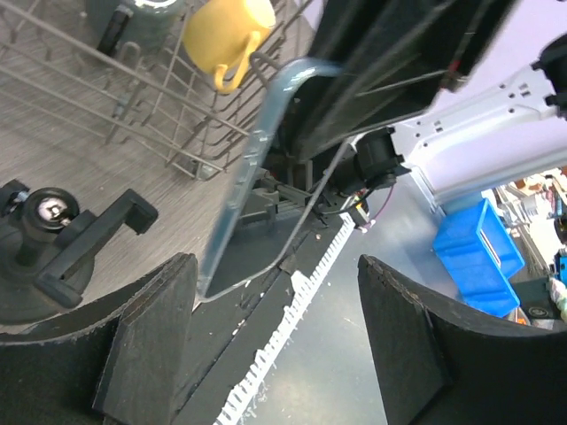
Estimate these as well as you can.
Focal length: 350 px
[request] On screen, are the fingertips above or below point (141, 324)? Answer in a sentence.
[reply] In the picture, the fingertips are above point (141, 324).
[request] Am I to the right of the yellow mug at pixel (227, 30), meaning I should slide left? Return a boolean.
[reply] True
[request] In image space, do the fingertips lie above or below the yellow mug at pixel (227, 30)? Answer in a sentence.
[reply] The fingertips appear below the yellow mug at pixel (227, 30) in the camera image.
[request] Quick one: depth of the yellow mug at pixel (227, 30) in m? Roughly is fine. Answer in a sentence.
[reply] It's 0.41 meters away.
